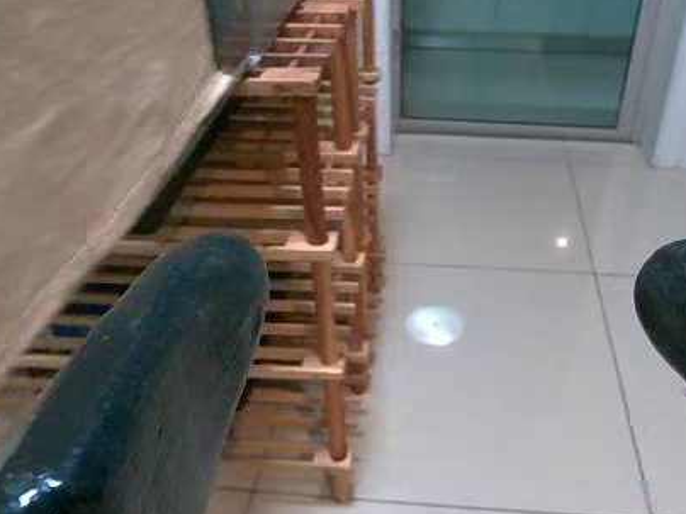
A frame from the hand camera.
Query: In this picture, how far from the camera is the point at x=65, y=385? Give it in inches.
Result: Approximately 2.7 in.
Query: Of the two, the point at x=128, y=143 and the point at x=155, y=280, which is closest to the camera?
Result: The point at x=155, y=280.
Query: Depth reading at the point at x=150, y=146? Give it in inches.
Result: Approximately 17.9 in.
